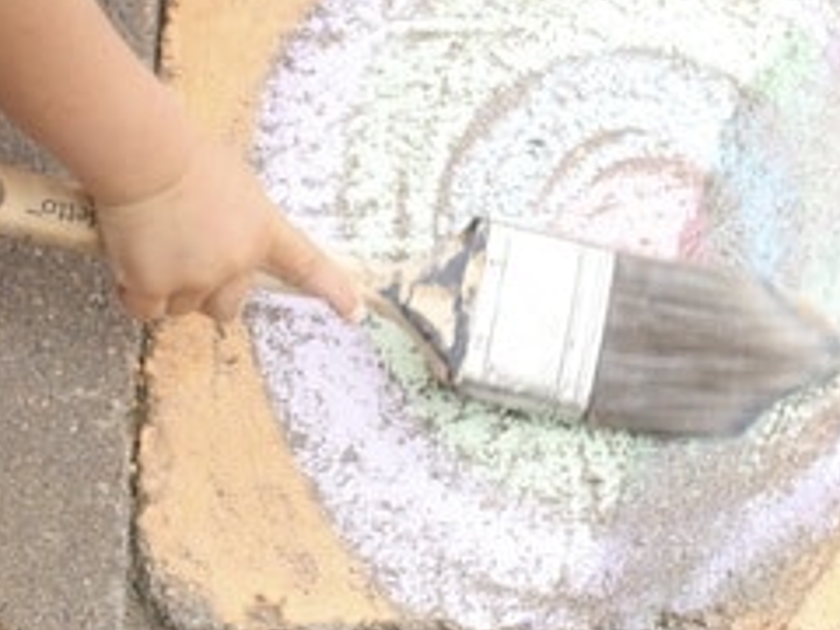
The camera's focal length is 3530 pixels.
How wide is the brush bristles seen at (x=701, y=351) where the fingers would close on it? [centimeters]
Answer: 4.7
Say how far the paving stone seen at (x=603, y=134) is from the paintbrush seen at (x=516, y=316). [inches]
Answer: 3.1
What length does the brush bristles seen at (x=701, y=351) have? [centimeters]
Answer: 6.7
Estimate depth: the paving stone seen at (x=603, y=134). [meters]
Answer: 1.027
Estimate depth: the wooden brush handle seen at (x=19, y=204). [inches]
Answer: 37.4
